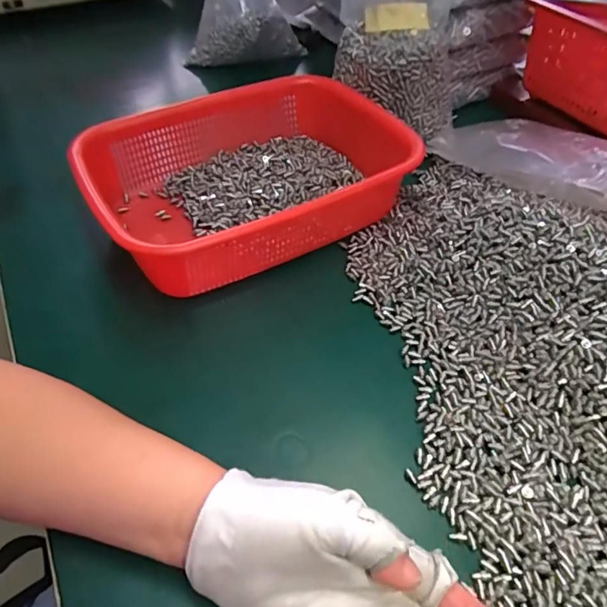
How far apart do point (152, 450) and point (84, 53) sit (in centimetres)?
84.2

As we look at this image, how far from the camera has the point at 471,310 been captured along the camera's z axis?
0.39 meters

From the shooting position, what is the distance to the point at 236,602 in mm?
230

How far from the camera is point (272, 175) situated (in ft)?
1.63

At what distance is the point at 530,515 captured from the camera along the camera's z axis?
0.932 feet

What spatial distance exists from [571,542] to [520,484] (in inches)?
1.51

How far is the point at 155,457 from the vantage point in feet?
0.84

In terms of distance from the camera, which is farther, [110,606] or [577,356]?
[577,356]

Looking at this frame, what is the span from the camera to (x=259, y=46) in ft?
2.22

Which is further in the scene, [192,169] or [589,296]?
[192,169]

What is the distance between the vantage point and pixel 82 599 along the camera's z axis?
261mm

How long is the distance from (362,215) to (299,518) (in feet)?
0.93

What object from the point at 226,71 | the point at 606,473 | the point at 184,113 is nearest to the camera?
the point at 606,473

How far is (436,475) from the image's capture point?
30.7 centimetres

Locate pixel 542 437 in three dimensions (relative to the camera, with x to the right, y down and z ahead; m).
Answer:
(0.157, 0.088, 0.322)

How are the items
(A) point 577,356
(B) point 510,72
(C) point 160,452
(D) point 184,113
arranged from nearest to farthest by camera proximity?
1. (C) point 160,452
2. (A) point 577,356
3. (D) point 184,113
4. (B) point 510,72

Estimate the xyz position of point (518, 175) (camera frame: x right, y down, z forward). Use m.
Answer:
(0.209, -0.124, 0.475)

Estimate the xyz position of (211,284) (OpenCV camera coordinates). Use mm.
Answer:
(-75, -16, 401)

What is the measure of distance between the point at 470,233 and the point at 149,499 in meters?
0.32

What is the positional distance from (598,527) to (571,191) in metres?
0.29

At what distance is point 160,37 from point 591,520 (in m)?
0.82

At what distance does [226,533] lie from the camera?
0.723 feet

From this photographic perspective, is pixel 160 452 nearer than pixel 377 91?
Yes
